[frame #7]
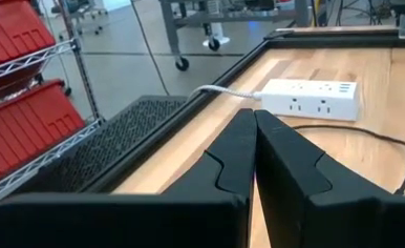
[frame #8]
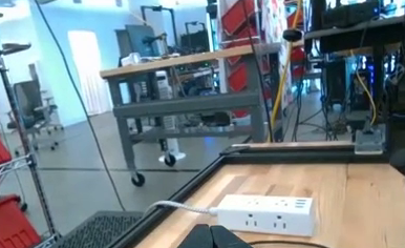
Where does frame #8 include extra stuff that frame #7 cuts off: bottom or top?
Top

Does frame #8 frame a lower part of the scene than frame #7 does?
No

